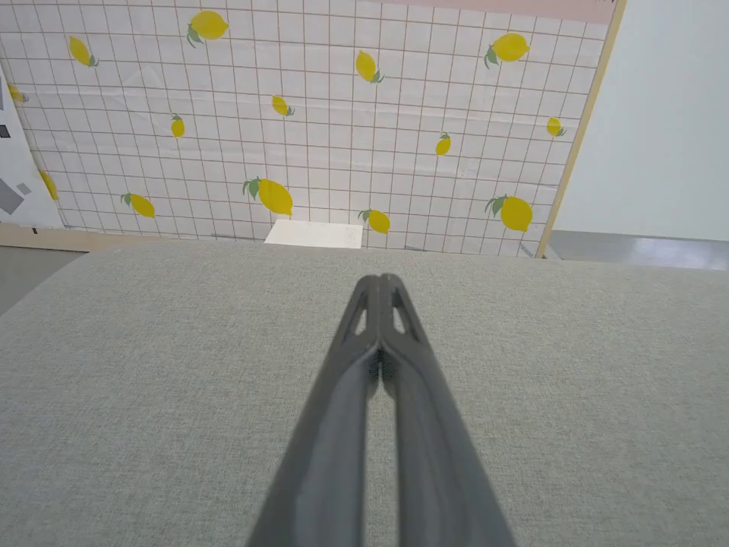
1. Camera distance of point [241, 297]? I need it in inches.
Approx. 13.5 inches.
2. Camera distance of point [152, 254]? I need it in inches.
Approx. 16.2 inches.
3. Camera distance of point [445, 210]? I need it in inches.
Approx. 36.1 inches.
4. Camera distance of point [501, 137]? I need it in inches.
Approx. 32.0 inches.
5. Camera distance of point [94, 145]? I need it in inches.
Approx. 33.6 inches.
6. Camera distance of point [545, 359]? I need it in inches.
Approx. 11.1 inches.
